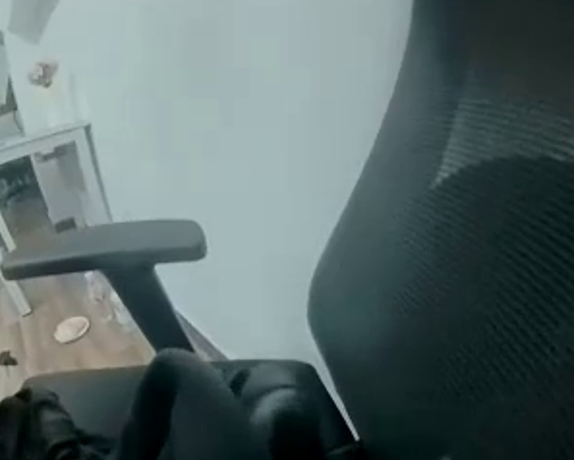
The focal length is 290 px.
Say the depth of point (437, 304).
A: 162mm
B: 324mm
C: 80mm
A
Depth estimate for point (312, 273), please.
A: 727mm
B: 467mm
B
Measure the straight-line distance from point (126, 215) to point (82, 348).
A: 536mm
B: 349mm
A
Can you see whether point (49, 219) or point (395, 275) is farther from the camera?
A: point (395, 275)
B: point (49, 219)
B
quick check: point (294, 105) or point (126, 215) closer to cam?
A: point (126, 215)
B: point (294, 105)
B
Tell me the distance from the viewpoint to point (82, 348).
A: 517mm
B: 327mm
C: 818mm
C
